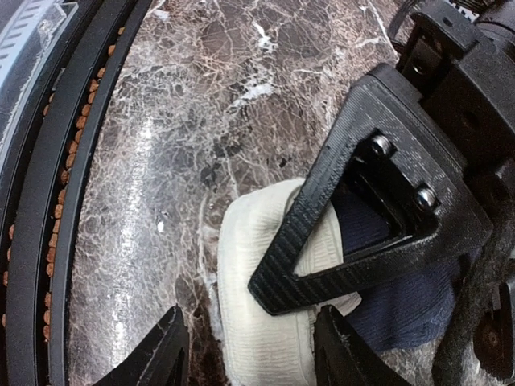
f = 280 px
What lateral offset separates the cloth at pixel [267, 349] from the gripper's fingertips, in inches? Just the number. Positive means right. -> 0.2
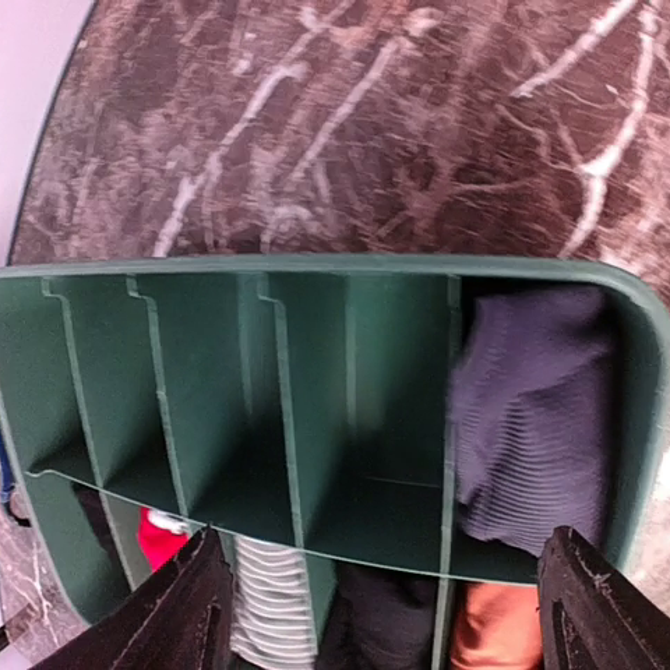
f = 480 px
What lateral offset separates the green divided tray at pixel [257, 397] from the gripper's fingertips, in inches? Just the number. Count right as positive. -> -2.6
